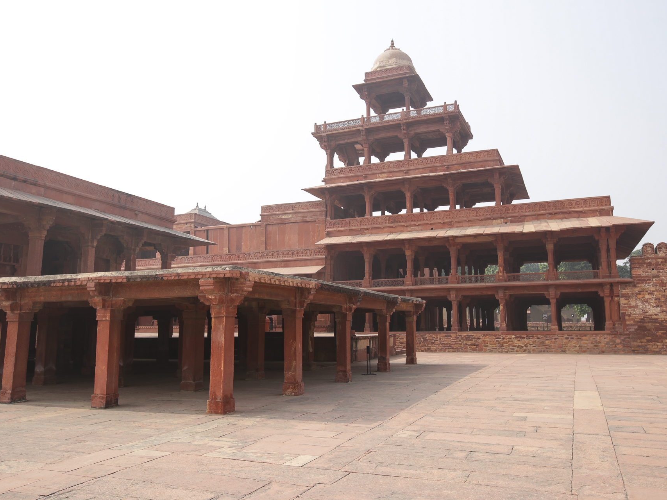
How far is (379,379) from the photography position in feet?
48.3

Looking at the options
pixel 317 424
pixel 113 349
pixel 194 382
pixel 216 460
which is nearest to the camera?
pixel 216 460

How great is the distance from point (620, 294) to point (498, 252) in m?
5.99

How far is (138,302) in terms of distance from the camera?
13604 millimetres

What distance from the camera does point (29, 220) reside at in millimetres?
17422

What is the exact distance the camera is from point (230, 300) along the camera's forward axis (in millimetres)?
9478

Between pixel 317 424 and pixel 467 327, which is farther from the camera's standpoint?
pixel 467 327

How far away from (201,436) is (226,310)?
2.56 meters

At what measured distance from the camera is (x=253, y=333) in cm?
1557

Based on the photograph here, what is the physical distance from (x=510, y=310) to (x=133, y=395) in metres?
21.8

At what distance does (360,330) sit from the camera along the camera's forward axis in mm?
33000

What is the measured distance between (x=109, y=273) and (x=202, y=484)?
6.20 meters

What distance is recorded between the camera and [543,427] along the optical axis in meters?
7.76

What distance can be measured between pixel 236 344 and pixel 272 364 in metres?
2.65

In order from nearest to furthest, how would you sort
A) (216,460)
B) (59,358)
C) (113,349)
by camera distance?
(216,460) → (113,349) → (59,358)

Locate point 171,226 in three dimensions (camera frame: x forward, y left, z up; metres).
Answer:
(25.47, 7.81, 1.14)

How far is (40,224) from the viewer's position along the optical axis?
17.6 metres

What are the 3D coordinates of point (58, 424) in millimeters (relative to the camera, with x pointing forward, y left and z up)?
(8620, 4461, -2832)

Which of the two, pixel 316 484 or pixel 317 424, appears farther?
pixel 317 424

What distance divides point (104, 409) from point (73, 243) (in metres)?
12.8

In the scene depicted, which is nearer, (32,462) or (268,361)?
(32,462)

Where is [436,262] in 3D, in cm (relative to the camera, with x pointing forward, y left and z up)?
(3584, -707, -87)

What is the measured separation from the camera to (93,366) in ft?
57.1
